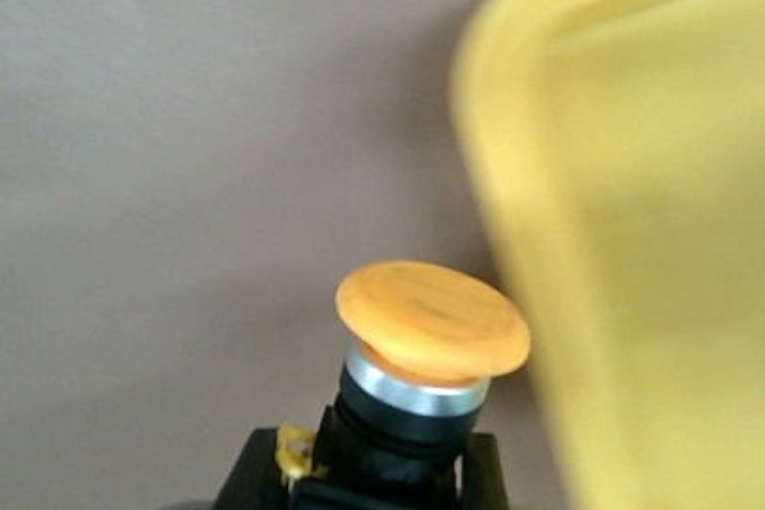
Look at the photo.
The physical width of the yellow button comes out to 0.036 meters.
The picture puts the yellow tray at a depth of 0.227 meters.
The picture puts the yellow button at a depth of 0.132 meters.
